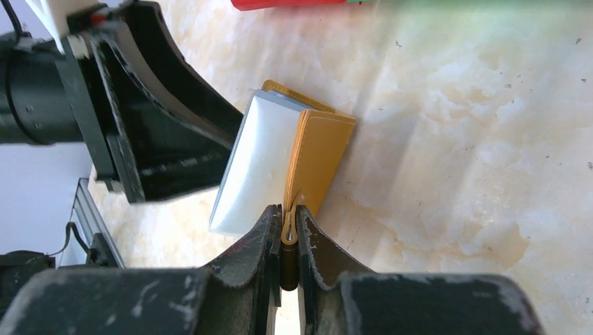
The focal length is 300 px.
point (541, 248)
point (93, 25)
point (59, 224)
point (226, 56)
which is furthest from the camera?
point (59, 224)

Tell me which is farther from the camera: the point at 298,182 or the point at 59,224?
the point at 59,224

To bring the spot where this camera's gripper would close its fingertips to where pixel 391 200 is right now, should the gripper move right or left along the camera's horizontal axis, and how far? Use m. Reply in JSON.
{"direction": "right", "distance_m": 0.060}

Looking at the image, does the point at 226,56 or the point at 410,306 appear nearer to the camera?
the point at 410,306

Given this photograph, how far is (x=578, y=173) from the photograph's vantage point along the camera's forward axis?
0.408 feet

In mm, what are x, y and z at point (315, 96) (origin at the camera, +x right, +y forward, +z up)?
(14, 226, 55)

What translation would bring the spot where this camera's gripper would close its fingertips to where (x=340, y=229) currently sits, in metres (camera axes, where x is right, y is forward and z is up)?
(0.033, 0.052, -0.020)

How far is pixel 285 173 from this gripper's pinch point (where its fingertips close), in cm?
1.9

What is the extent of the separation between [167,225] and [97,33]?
0.905ft

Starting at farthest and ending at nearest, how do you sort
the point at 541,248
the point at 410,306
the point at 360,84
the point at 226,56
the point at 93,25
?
1. the point at 226,56
2. the point at 360,84
3. the point at 93,25
4. the point at 541,248
5. the point at 410,306

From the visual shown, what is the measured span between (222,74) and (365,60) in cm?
17.2

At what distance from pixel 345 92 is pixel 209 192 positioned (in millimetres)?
179

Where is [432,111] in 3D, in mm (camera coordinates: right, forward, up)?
(75, 167, 32)

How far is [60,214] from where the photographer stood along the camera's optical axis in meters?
0.671

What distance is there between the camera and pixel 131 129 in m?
0.163

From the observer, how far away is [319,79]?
0.225 meters

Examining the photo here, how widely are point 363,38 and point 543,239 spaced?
6.01 inches

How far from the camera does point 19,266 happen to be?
14.97 inches

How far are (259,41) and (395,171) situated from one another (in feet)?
0.601

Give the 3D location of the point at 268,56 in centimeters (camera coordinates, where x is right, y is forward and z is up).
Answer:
(-2.5, 26.9, 10.0)

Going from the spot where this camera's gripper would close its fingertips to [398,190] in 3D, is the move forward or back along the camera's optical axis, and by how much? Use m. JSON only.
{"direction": "forward", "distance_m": 0.027}

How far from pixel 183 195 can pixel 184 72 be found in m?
0.086

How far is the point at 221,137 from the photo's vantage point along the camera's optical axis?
7.27 inches

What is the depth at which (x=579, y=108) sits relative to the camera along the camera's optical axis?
0.414 feet

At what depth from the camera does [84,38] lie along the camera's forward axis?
5.55 inches

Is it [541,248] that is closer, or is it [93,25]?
[541,248]

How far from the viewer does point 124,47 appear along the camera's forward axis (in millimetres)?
138
